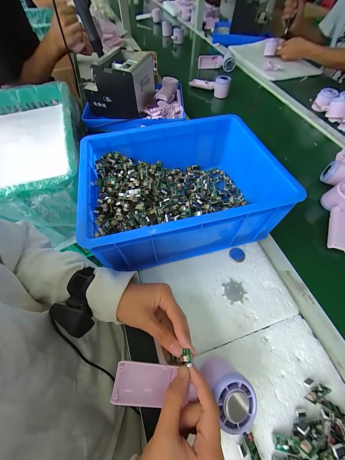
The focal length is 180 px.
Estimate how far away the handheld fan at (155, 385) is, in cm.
22.2
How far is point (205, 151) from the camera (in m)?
0.292
